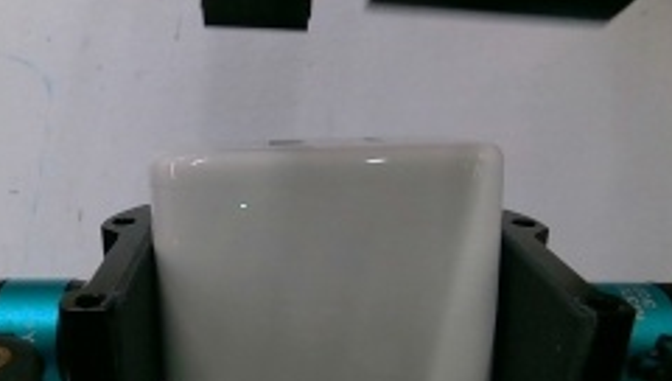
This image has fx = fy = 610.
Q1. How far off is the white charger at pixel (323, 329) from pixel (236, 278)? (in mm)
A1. 12

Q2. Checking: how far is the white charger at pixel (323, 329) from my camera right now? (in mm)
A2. 75

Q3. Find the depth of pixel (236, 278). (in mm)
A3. 73

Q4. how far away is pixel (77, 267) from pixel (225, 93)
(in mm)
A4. 110

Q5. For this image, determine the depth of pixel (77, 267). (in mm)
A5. 273

